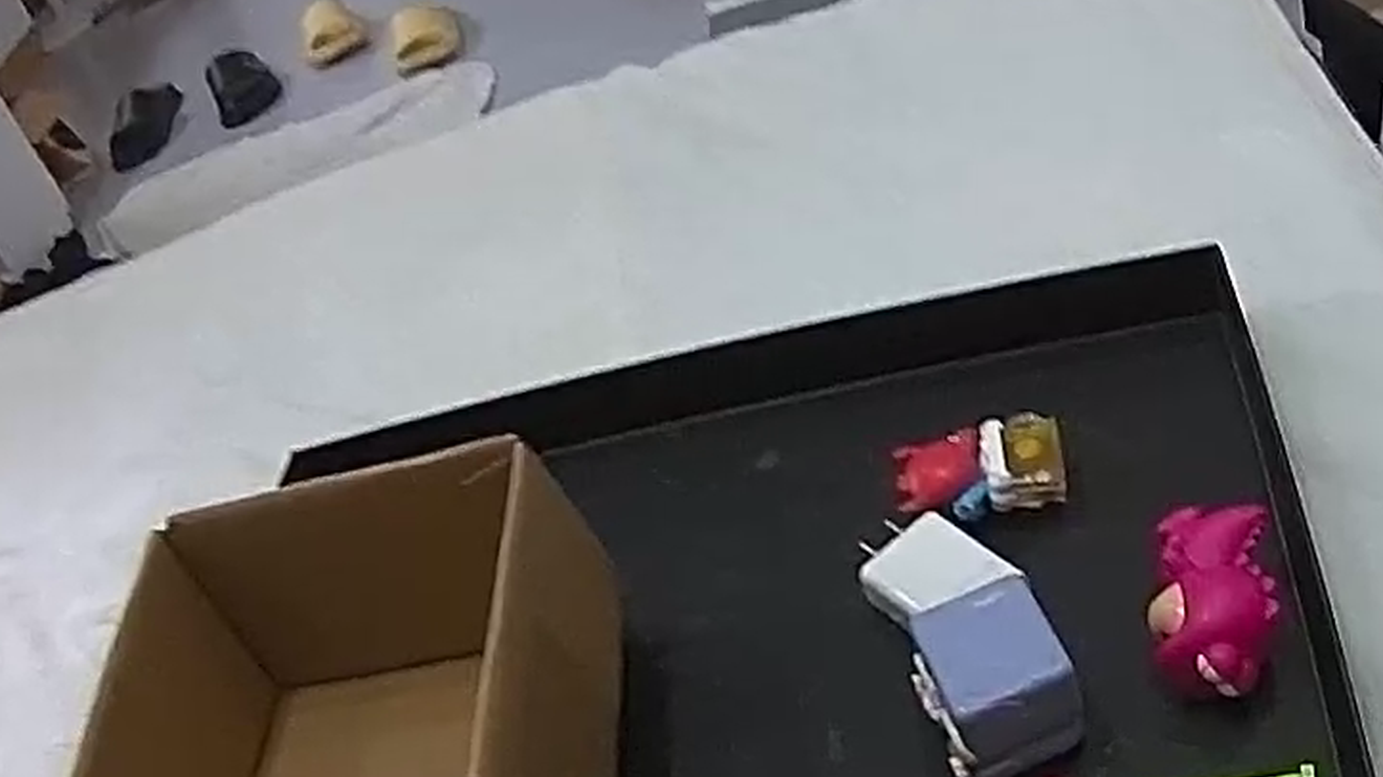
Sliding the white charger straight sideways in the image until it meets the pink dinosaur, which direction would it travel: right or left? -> right
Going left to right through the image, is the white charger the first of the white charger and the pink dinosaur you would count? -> yes
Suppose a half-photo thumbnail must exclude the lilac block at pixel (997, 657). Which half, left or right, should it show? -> left
